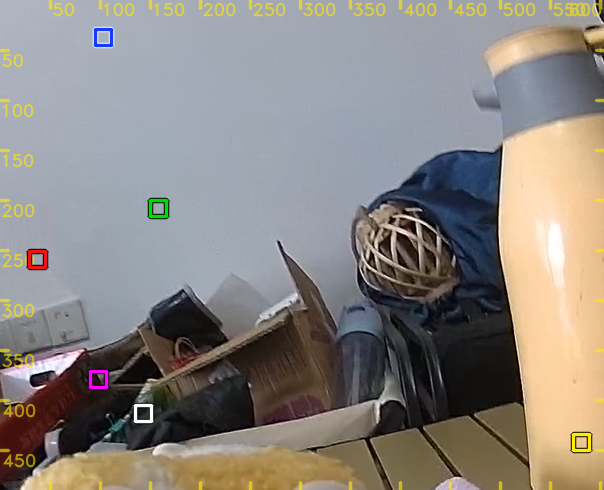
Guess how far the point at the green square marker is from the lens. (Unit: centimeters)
Approx. 120.8 cm.
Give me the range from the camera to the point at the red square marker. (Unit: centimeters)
Approx. 119.3 cm.
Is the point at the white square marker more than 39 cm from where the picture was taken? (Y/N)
Y.
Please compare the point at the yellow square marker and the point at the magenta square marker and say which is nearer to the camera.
The point at the yellow square marker.
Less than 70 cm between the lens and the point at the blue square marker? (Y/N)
N.
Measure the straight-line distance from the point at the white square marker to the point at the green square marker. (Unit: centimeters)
Approx. 51.6 cm.
